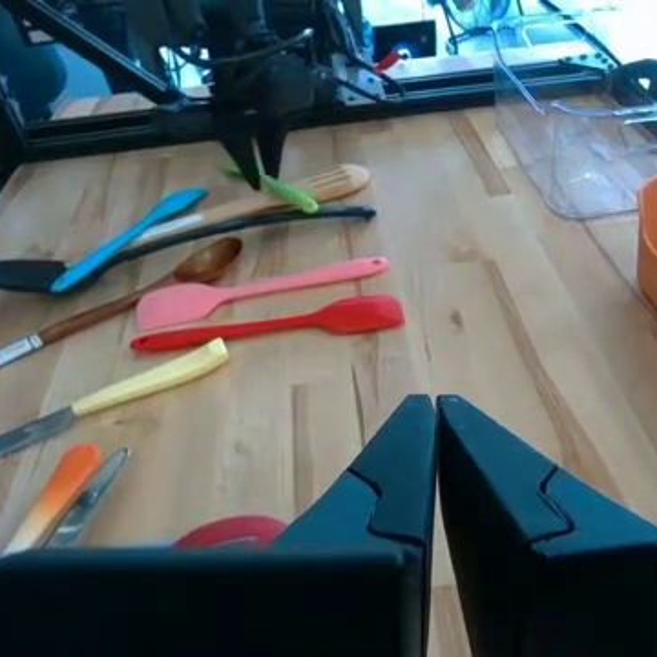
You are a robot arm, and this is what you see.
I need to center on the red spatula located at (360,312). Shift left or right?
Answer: Left, I think.
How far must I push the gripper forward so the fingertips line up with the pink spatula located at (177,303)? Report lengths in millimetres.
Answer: About 360 mm along the axis.
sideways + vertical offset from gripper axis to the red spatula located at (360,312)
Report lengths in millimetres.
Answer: Move the gripper 32 mm left and 97 mm down.
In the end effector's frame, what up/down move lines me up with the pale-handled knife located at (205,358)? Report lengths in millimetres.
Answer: You'd move 116 mm down.
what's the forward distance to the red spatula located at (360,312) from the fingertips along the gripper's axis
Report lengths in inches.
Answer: Around 13.3 in to go.
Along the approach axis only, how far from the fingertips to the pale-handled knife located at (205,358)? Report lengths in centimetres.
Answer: About 29.5 cm.
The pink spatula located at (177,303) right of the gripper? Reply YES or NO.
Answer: NO
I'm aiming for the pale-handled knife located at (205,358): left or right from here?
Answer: That's left.
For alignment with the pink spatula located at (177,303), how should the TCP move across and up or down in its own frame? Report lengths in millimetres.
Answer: Shift 181 mm left and 96 mm down.
